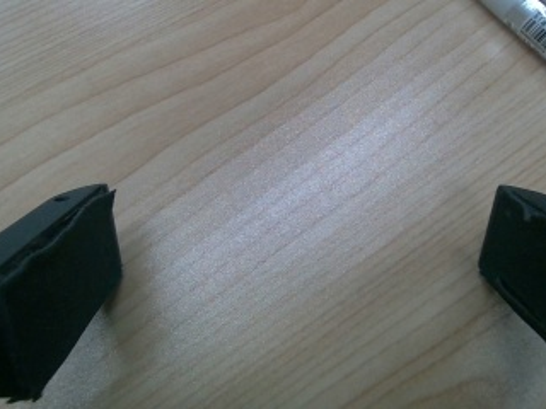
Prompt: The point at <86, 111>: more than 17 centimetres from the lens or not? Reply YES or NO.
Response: NO

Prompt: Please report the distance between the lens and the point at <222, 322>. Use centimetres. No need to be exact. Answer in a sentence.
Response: Seen from the camera, the point at <222, 322> lies at a depth of 9 centimetres.

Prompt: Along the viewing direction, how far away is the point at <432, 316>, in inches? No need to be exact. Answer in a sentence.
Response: The camera is separated from the point at <432, 316> by 4 inches.

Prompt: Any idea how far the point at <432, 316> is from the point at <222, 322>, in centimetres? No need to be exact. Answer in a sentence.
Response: The point at <222, 322> lies at a distance from the point at <432, 316> of about 5 centimetres.

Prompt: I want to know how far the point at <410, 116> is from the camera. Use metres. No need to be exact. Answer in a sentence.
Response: Looking through the camera, the point at <410, 116> is about 0.12 metres away.

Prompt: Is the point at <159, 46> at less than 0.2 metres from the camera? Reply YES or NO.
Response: YES

